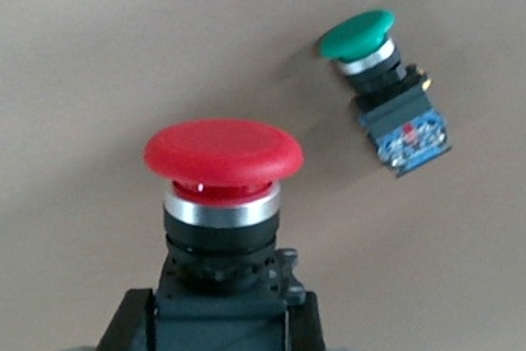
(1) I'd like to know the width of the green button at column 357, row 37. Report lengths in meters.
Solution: Around 0.04m across.
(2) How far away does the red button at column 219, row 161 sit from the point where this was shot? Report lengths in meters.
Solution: Roughly 0.14m from the viewpoint.
